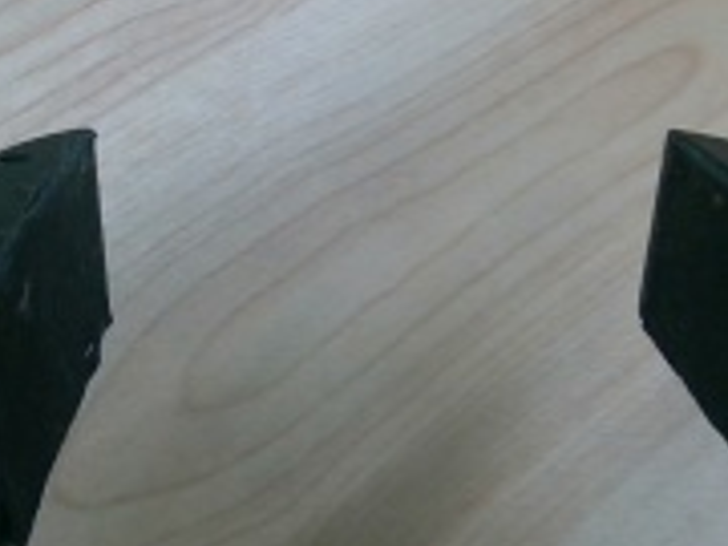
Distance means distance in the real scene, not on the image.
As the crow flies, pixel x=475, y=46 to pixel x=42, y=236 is 4 in.
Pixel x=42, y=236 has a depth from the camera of 3 in.
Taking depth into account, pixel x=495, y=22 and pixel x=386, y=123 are 1 in apart.
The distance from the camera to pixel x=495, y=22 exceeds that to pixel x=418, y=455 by 1 in.
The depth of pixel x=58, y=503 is 5 in.
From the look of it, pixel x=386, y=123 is 6 in from the camera.
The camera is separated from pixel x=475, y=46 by 6 in.
